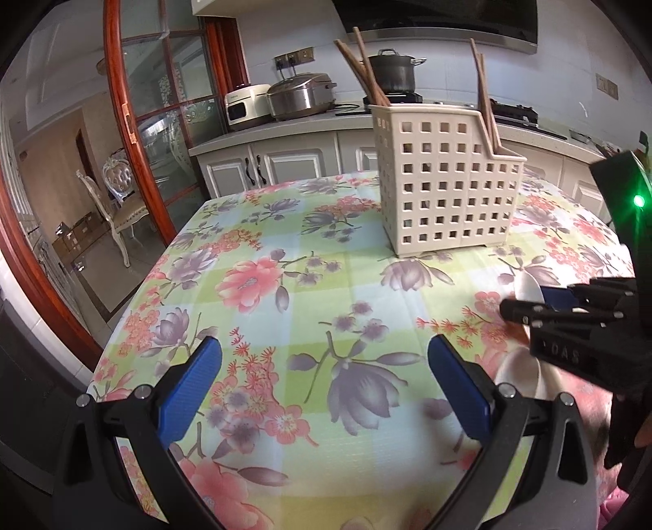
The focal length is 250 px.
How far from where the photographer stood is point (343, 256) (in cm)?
27.1

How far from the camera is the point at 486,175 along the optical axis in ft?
0.619

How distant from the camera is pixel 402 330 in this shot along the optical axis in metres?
0.186

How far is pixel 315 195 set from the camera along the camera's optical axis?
0.419m

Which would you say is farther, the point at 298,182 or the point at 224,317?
the point at 298,182

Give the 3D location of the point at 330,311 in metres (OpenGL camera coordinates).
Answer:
(0.005, -0.037, -0.213)

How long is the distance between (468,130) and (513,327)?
0.169m

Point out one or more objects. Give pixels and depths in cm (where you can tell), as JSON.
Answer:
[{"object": "kitchen counter", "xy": [285, 131], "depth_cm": 78.7}, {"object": "basket", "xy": [446, 184], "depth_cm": 19.9}, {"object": "red-framed glass door", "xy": [135, 135]}]

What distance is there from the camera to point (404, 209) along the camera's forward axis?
218 millimetres

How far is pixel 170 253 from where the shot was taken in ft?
1.149

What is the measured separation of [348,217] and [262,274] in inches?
5.65

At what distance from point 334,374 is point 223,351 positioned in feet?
0.319

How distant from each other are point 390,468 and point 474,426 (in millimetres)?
80

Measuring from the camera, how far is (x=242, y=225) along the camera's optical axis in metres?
0.377

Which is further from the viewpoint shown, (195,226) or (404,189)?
(195,226)

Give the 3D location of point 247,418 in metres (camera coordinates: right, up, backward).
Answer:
(-0.053, -0.104, -0.145)

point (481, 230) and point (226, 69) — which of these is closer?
point (481, 230)

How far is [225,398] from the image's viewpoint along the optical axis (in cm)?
15.9
